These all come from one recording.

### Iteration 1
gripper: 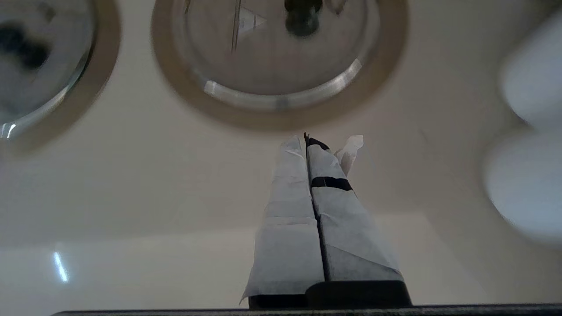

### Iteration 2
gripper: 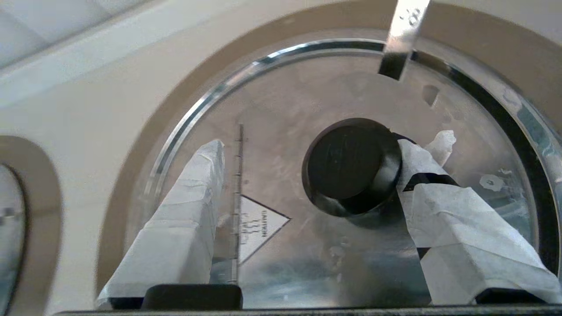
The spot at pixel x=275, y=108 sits twenty centimetres from the camera.
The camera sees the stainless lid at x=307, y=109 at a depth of nineteen centimetres.

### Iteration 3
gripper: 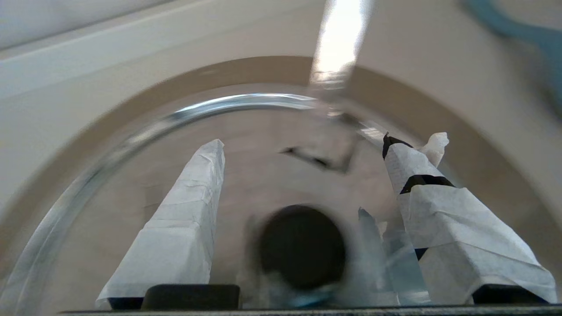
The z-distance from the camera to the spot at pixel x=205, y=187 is nine centimetres.
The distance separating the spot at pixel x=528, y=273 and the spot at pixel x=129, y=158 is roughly twenty-one centimetres.
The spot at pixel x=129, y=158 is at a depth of nineteen centimetres.

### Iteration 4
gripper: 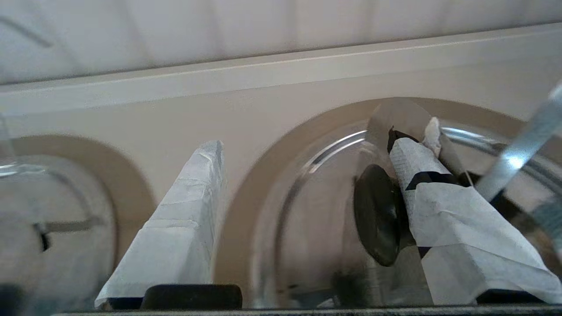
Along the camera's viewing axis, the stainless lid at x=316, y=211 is eighteen centimetres out.
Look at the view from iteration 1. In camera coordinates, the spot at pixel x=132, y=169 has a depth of thirty-one centimetres.
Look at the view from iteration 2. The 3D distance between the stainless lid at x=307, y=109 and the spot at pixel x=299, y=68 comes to four centimetres.
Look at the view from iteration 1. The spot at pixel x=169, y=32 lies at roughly thirty-five centimetres from the camera.
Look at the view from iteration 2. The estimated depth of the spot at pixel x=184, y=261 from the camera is seven centimetres.
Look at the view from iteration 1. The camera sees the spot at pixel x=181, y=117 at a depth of thirty-three centimetres.
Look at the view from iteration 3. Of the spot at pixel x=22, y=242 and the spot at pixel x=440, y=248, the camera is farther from the spot at pixel x=22, y=242.
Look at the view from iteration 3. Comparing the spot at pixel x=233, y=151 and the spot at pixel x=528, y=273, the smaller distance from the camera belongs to the spot at pixel x=528, y=273.
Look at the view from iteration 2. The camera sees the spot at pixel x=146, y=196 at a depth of twenty-one centimetres.
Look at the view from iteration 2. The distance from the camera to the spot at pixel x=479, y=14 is eighteen centimetres.
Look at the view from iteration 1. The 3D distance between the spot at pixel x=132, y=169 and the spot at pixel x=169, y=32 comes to seventeen centimetres.
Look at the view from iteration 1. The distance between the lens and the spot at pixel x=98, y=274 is twenty-nine centimetres.
